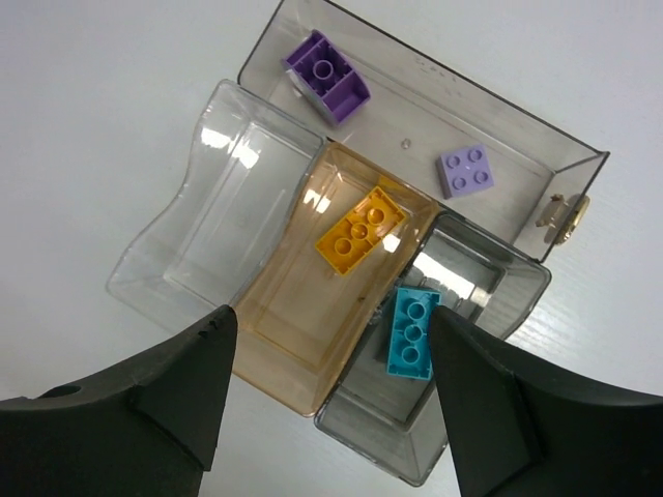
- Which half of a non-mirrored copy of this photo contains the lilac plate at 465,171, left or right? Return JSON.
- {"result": "right"}
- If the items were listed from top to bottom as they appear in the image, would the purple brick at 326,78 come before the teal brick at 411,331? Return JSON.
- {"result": "yes"}
